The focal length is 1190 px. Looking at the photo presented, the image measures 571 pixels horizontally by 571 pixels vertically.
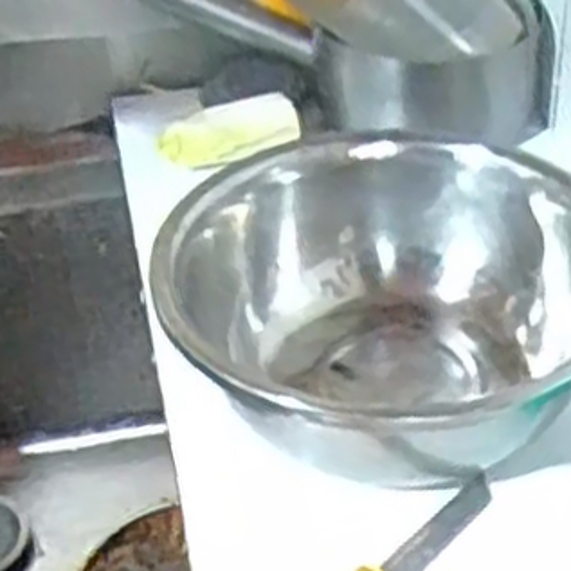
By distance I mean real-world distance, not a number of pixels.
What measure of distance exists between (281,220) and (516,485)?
0.195 metres

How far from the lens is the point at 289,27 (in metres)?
0.919

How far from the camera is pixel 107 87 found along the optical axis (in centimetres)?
93.9

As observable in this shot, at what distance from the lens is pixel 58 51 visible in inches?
35.29

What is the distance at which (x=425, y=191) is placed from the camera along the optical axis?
67.4cm

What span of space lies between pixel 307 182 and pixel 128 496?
0.375 metres

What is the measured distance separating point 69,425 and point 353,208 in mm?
384

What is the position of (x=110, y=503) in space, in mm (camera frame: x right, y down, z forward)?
(-135, 170, 942)

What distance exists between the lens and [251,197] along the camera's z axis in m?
0.677

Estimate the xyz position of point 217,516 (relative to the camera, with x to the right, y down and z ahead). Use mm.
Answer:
(-36, 123, 642)

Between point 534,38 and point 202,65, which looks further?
point 202,65

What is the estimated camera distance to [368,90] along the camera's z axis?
0.806 meters

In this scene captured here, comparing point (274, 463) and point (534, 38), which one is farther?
point (534, 38)

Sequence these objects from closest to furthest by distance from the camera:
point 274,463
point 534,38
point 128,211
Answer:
1. point 274,463
2. point 534,38
3. point 128,211

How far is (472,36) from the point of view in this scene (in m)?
0.898

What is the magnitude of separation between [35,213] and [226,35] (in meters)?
0.190

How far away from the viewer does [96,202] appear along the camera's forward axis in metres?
0.882

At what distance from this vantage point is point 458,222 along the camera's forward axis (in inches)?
26.29

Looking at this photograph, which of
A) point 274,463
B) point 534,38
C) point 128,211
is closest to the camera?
point 274,463

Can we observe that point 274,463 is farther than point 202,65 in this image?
No

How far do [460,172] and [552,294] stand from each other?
0.347ft

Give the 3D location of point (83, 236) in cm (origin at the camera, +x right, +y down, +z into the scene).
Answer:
(-14.8, -3.6, 90.2)

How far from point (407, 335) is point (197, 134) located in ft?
0.700
